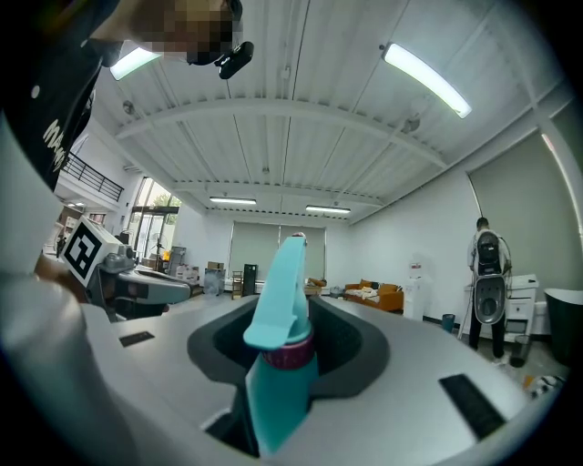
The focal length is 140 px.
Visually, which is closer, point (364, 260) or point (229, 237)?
point (364, 260)

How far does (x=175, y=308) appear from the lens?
6.672 ft

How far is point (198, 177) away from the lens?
8.790ft

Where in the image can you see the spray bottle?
(278, 381)

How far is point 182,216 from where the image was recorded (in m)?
4.564

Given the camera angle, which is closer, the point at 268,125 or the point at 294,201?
the point at 268,125

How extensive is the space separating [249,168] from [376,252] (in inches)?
152.65

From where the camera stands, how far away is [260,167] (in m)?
2.436

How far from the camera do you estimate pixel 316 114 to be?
1.196 m

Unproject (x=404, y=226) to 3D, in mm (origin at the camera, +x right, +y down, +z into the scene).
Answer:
(2594, -91, 2629)

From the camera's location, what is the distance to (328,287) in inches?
176.60

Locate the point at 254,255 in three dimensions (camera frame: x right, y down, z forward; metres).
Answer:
(-1.299, 0.879, 4.650)

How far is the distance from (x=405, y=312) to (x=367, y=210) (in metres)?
2.933

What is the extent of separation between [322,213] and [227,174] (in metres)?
3.283

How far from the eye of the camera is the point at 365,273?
3919mm

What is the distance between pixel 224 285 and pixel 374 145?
5322 millimetres

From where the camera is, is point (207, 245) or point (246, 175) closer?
point (246, 175)

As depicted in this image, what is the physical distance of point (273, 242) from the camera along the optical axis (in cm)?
484.3
